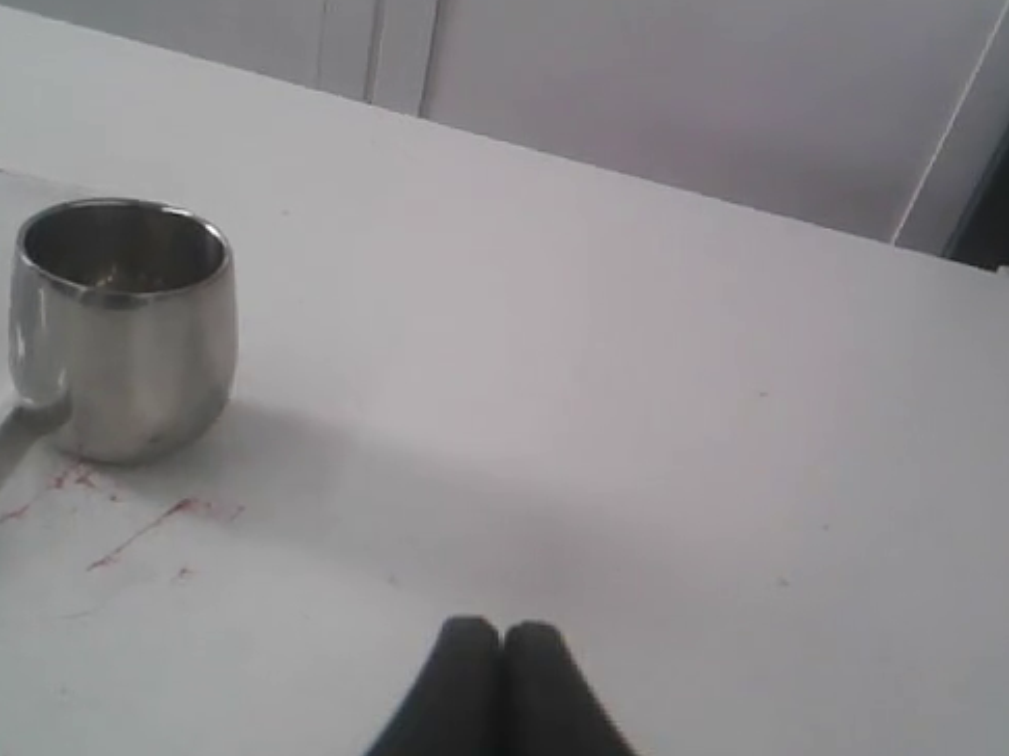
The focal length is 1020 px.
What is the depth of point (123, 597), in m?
0.337
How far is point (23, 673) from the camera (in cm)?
30.6
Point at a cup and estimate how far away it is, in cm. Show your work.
Location: (123, 331)
Edge pixels: (123, 198), (123, 464)
Apparent size = 464 − 198 = 266 px
Real size ≈ 9.8 cm
Depth = focal length × real size ÷ apparent size = 1020 × 9.8 ÷ 266 = 37.6 cm
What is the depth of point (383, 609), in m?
0.357
